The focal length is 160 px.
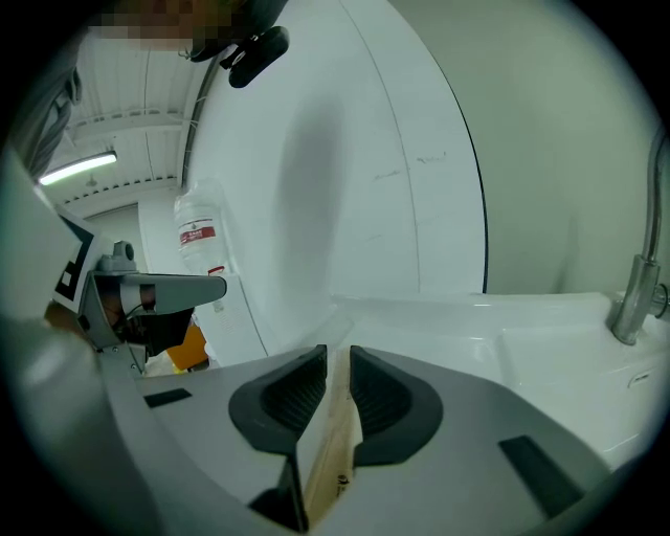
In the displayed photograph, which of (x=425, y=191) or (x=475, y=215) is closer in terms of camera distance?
(x=475, y=215)

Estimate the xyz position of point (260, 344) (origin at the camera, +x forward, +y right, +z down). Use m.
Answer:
(0.927, -0.507, 0.510)

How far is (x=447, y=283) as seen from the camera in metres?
0.200

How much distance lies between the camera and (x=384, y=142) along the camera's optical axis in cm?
20.2

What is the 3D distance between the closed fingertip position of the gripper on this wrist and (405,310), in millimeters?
191

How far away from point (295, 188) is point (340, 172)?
13.5 centimetres

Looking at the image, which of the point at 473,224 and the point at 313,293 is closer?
the point at 473,224

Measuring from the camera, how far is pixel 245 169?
492 mm

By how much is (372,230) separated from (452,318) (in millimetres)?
189

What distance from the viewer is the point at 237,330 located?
815 mm

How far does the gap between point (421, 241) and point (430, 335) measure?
156 mm

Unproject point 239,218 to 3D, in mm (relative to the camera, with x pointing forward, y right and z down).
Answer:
(621, -433, -222)

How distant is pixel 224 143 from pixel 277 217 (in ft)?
2.290

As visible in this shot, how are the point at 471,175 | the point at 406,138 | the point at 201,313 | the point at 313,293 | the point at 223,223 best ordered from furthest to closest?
the point at 223,223
the point at 201,313
the point at 313,293
the point at 406,138
the point at 471,175

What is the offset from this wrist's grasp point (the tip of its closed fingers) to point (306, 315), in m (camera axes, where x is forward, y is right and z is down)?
(0.348, -0.084, 0.089)

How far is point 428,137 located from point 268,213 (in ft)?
1.452

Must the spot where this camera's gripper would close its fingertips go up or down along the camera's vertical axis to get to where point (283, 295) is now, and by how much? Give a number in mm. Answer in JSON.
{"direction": "down", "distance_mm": 41}

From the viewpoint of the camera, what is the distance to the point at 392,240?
240 millimetres

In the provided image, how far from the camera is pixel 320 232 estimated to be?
0.331 m

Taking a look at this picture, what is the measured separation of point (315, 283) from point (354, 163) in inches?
10.73

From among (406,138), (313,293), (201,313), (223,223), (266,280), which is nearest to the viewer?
(406,138)

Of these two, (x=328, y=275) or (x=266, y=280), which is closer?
(x=328, y=275)

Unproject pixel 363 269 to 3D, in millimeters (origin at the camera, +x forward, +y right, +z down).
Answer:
(287, 50, 3)

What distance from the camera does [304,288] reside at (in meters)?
0.423

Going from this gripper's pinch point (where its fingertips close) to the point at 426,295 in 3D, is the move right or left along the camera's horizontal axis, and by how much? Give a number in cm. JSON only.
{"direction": "right", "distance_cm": 14.6}

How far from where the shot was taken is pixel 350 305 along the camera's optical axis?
329 mm

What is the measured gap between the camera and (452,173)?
160 millimetres
